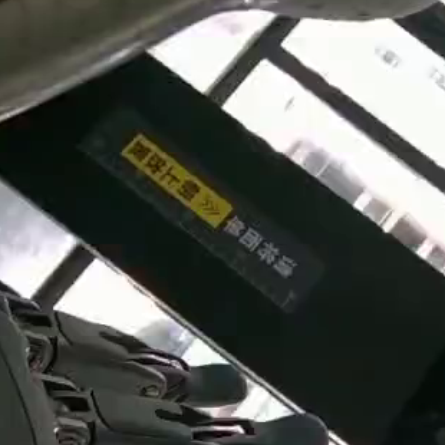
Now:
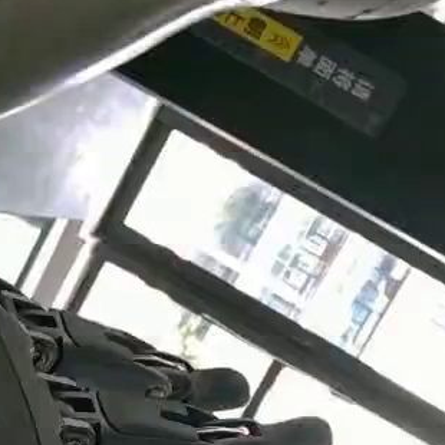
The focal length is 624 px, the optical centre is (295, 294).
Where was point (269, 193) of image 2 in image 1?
[184, 336]
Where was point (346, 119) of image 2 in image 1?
[265, 292]
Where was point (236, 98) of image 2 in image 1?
[158, 251]
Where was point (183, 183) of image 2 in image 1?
[98, 314]
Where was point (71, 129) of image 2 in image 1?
out of view
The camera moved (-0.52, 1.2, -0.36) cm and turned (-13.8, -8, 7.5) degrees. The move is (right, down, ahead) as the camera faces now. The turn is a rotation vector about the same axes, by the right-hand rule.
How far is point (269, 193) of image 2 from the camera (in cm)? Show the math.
Same point in image 1: (184, 336)
Lens distortion: small
Corrected for the turn = (184, 336) rotated by (13.8, 8, -7.5) degrees = (268, 194)
Shift in x = 268 - 269 = -1 px, too small to triangulate
Estimated depth ≈ 292.6 cm
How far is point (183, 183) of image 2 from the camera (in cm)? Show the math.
Same point in image 1: (98, 314)
Lens distortion: small
Corrected for the turn = (98, 314) rotated by (13.8, 8, -7.5) degrees = (182, 184)
Shift in x = 182 - 183 = -1 px, too small to triangulate
Estimated depth ≈ 295.0 cm
